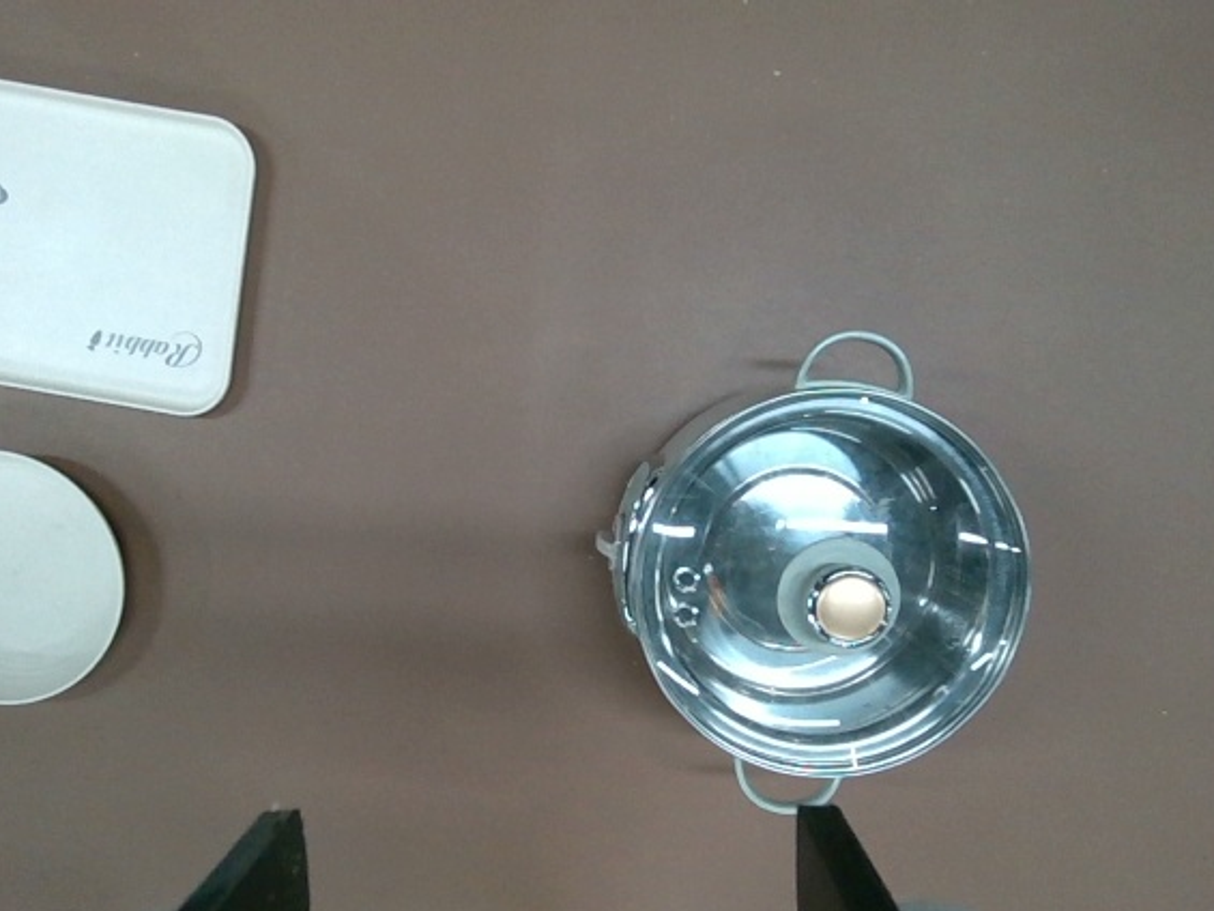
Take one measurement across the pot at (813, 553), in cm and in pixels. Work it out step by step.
Actual size ≈ 24.2 cm
Opposite edges: (656, 677), (997, 472)
Size in pixels = √((997 − 656)² + (677 − 472)²) = 398 px
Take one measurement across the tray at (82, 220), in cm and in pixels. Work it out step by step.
Actual size ≈ 22.0 cm
Opposite edges: (43, 389), (93, 97)
Size in pixels = √((93 − 43)² + (389 − 97)²) = 296 px
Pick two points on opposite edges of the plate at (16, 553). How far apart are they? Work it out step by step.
Actual size ≈ 19.6 cm
Opposite edges: (19, 454), (19, 703)
Size in pixels = 703 − 454 = 249 px
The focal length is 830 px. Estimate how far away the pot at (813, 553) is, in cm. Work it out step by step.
Distance from the camera = focal length × actual size ÷ size in pixels = 830 × 24.2 ÷ 398 = 50.5 cm
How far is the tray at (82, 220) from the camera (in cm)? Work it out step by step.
Distance from the camera = focal length × actual size ÷ size in pixels = 830 × 22.0 ÷ 296 = 61.7 cm
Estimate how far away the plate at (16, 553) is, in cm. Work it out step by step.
Distance from the camera = focal length × actual size ÷ size in pixels = 830 × 19.6 ÷ 249 = 65.3 cm
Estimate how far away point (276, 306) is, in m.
0.626
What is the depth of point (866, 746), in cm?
53.1
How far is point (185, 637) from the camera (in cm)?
65.7
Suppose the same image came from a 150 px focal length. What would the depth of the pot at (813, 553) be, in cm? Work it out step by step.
Distance from the camera = focal length × actual size ÷ size in pixels = 150 × 24.2 ÷ 398 = 9.1 cm
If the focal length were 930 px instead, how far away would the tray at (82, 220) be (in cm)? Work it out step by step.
Distance from the camera = focal length × actual size ÷ size in pixels = 930 × 22.0 ÷ 296 = 69.1 cm
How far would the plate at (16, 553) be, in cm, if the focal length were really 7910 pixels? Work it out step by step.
Distance from the camera = focal length × actual size ÷ size in pixels = 7910 × 19.6 ÷ 249 = 622.6 cm
